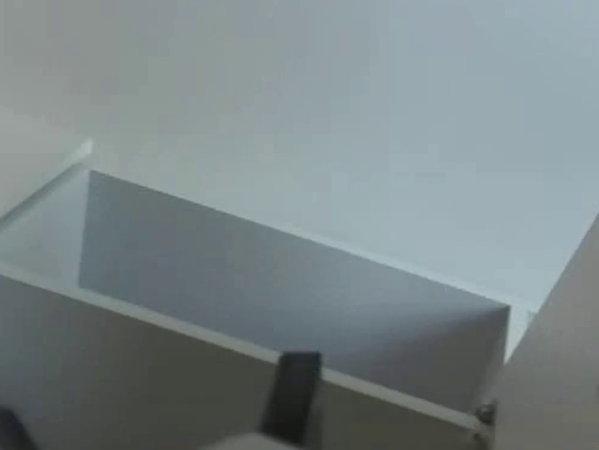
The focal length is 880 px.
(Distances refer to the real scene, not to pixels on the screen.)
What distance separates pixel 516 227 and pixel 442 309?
80 mm

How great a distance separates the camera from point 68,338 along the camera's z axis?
404 mm

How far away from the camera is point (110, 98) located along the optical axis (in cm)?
55.3

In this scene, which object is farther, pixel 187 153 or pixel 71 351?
pixel 187 153

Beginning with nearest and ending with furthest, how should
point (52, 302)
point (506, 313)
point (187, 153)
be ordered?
point (52, 302) < point (506, 313) < point (187, 153)

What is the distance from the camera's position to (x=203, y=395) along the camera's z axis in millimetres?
396

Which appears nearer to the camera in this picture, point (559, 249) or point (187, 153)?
point (559, 249)

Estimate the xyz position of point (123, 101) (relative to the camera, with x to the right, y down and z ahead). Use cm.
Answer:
(-10.4, -7.4, 55.2)

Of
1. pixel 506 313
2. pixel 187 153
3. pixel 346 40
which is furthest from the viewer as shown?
pixel 187 153

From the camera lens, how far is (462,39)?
1.584ft

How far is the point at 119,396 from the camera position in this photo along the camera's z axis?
1.340 feet

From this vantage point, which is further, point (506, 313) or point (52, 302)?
point (506, 313)

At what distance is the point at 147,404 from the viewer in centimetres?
40.7

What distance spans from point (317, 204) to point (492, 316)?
13.6 cm

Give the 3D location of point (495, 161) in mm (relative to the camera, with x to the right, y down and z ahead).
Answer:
(113, -37, 502)

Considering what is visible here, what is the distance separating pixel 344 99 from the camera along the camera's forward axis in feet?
1.686

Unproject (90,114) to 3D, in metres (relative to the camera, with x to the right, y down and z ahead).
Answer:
(-0.125, -0.067, 0.560)

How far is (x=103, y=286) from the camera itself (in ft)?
1.715

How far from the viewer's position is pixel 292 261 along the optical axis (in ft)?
1.586

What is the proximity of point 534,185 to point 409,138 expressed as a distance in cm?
7.7

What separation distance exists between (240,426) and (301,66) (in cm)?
21.7

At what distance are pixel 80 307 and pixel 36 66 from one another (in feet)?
0.713

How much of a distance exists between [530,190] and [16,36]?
1.045ft
